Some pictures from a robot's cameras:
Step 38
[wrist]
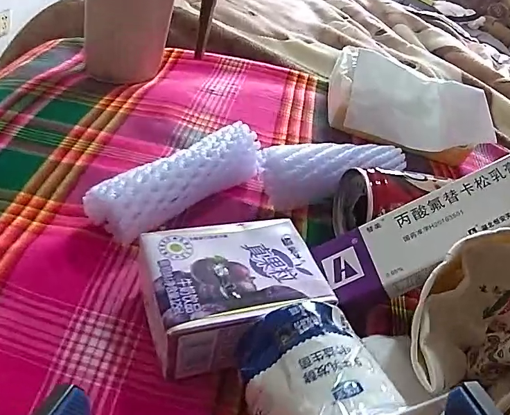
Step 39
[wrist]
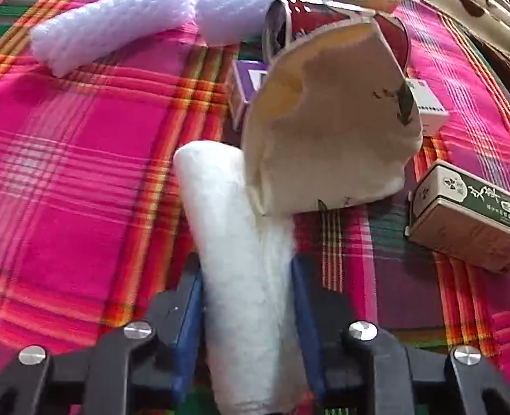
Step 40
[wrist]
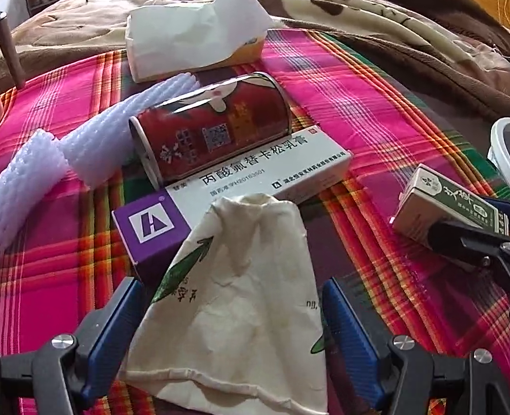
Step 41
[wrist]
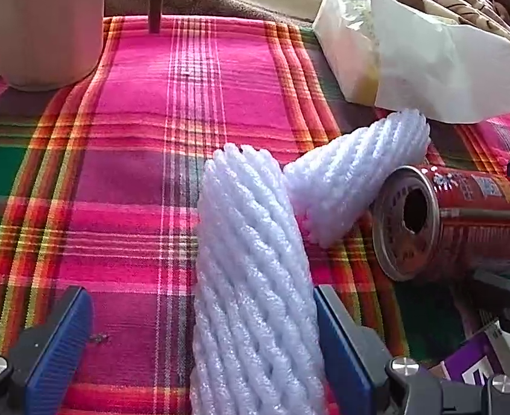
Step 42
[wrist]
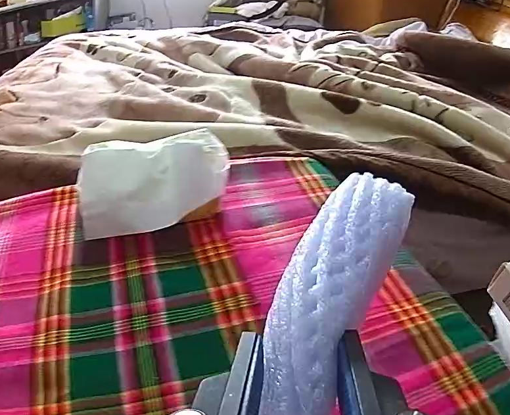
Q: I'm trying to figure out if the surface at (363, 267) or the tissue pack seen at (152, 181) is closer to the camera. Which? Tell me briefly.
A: the surface at (363, 267)
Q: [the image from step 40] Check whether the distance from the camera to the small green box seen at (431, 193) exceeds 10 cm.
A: Yes.
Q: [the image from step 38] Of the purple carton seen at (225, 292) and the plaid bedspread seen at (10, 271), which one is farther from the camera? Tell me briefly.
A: the plaid bedspread
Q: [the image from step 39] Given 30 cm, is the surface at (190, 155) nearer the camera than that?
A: Yes.
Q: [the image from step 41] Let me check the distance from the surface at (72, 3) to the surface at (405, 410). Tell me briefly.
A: ~21.9 cm
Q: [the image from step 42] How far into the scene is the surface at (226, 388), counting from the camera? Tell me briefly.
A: That's 8.9 cm.
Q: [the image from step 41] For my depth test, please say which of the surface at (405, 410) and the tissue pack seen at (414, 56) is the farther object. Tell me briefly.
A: The tissue pack seen at (414, 56) is further away.
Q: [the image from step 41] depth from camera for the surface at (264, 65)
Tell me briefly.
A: About 24.0 cm from the camera.
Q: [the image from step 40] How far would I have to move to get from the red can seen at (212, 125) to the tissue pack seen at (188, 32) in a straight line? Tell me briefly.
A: About 15.1 cm.
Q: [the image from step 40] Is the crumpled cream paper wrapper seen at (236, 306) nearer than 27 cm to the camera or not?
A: Yes.
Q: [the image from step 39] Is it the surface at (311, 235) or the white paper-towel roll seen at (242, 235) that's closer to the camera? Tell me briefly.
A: That would be the white paper-towel roll seen at (242, 235).
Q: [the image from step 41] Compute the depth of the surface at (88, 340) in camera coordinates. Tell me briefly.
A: The surface at (88, 340) sits about 11.3 cm away.
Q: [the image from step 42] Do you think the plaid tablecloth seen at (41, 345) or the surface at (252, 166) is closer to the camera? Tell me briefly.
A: The plaid tablecloth seen at (41, 345) is closer.
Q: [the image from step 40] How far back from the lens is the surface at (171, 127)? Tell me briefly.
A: It's roughly 14.1 cm from the lens.
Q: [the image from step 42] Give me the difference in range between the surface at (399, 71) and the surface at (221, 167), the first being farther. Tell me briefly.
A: 62.2 cm more distance.
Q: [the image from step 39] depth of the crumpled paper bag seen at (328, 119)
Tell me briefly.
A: 13.0 cm, roughly.
